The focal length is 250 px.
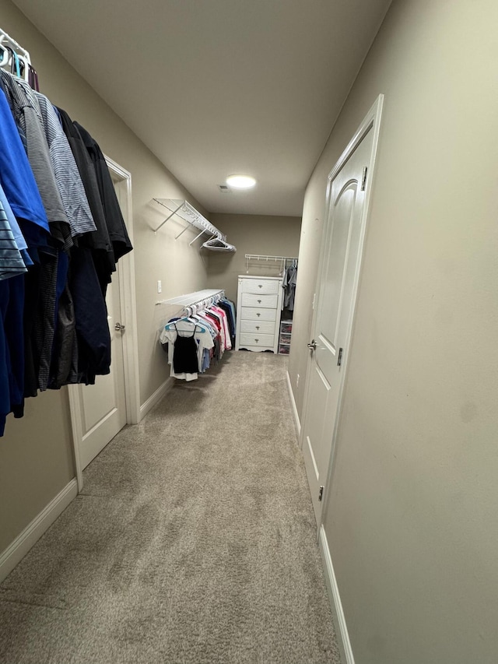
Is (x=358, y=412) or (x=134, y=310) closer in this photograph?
(x=358, y=412)

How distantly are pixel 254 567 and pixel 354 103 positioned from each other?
2470 millimetres

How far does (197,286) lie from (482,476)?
4124 mm

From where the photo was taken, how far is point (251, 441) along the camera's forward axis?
223 centimetres

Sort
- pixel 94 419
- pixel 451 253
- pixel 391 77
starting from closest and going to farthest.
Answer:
pixel 451 253, pixel 391 77, pixel 94 419

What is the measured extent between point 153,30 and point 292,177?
6.00ft

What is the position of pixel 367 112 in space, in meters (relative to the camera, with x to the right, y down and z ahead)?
(0.53, -0.99, 1.12)

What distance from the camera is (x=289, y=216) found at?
14.9ft

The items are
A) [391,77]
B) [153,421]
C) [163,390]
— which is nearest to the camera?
[391,77]

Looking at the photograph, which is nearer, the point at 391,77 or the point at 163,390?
the point at 391,77

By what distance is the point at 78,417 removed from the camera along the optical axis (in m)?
1.55

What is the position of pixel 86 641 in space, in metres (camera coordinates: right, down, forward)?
(-0.63, 1.20, 0.97)

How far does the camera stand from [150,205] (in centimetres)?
233

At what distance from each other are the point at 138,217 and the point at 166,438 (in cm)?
195

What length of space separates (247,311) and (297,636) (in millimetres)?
3921

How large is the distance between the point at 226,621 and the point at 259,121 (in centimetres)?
280

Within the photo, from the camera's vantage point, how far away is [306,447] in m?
1.92

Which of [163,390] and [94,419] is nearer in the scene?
[94,419]

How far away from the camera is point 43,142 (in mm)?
701

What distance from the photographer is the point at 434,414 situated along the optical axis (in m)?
0.59

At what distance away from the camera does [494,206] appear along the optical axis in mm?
474

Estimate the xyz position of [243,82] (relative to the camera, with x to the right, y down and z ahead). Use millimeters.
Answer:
(-33, -1418, 1418)

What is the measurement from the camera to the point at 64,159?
0.75 m
